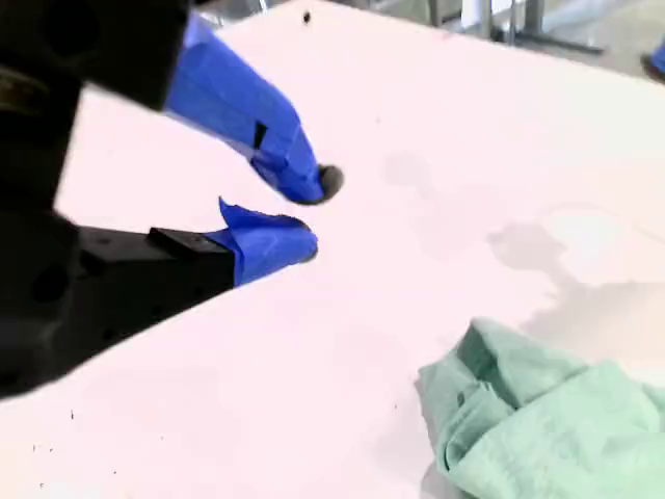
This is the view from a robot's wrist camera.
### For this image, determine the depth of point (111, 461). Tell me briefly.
About 9.9 in.

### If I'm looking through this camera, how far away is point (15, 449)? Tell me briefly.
The depth is 10.6 in.

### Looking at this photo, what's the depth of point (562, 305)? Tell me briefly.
10.2 in, roughly.

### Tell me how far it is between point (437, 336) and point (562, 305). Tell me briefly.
Roughly 2.9 in in a straight line.

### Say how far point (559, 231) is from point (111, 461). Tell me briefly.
My estimate is 12.0 in.

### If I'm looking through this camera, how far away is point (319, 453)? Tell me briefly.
About 9.0 in from the camera.

